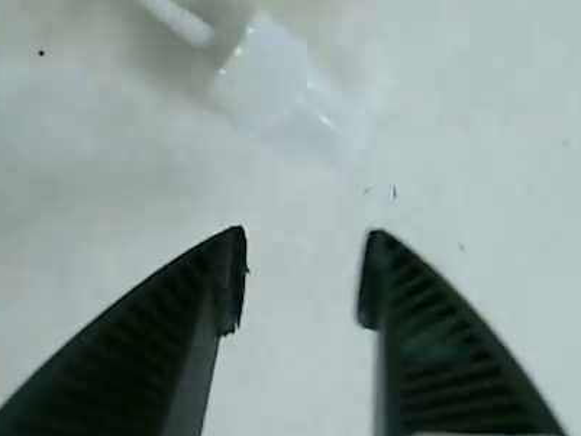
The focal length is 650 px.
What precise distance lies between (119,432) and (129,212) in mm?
83

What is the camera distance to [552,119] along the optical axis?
0.549ft

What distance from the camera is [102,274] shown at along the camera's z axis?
0.169m

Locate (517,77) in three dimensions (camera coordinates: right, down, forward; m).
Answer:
(0.057, -0.035, 0.161)

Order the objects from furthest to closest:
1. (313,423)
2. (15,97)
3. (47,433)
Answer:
1. (313,423)
2. (15,97)
3. (47,433)

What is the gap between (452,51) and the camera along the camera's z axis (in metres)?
0.155

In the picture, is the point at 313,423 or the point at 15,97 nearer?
the point at 15,97

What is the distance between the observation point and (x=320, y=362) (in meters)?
0.192

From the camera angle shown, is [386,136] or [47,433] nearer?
[47,433]

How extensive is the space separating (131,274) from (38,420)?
84 millimetres

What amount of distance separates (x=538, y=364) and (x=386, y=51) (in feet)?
0.374

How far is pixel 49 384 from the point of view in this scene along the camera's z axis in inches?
3.68

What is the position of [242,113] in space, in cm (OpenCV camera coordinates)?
(-1.1, -2.5, 15.4)

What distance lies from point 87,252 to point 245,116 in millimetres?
53

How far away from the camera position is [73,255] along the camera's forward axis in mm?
165

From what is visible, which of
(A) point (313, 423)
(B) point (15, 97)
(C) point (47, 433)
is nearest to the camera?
(C) point (47, 433)

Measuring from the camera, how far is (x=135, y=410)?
90 mm

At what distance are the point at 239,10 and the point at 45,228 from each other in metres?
0.071

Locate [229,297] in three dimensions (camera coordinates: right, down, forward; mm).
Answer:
(-12, 15, 127)

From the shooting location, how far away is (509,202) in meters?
0.177

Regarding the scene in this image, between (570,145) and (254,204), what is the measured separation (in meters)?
0.085

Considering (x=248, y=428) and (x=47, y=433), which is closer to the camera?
(x=47, y=433)

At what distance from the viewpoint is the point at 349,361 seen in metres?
0.193
